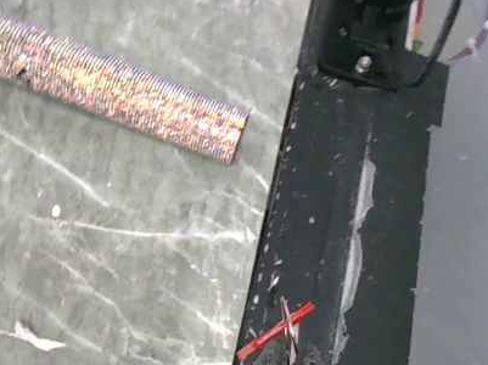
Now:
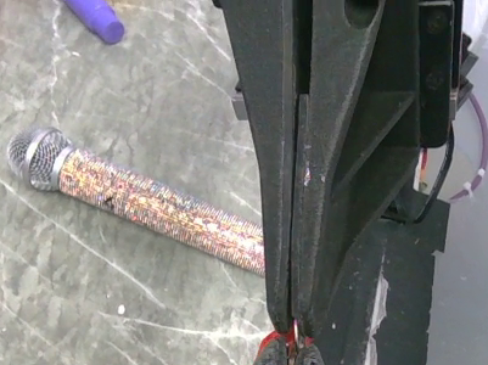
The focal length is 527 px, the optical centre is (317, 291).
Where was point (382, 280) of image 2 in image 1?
[368, 163]
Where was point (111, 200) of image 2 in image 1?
[25, 72]
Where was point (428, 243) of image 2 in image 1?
[423, 117]
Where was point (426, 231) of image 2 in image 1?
[420, 101]
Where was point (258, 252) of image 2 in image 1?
[216, 134]
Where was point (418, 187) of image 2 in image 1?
[411, 47]
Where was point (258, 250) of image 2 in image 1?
[216, 131]
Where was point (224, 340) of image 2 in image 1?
[183, 242]
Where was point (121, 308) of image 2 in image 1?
[55, 209]
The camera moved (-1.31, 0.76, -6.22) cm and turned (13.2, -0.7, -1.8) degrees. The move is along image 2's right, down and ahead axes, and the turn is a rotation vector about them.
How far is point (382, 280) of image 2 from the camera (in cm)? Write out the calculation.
Same point in image 1: (368, 163)
Lens distortion: small
Corrected for the turn = (368, 163) rotated by (-13.2, 0.7, 1.8) degrees = (375, 288)
Shift in y = 288 - 280 = 8 px, too small to triangulate
Depth by eye: about 48.2 cm
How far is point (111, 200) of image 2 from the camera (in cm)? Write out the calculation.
Same point in image 1: (25, 72)
Lens distortion: small
Corrected for the turn = (25, 72) rotated by (-13.2, 0.7, 1.8) degrees = (57, 197)
Shift in x = 57 - 111 = -54 px
Pixels from centre = 57 - 317 = -260 px
Depth = (focal length * move right - pixels from centre * move ahead) / shift = (527 * (-1.31) - (-260) * (-6.22)) / (-54) = (-690.37 - 1617.2) / (-54) = -2307.57 / (-54) = 42.7 cm
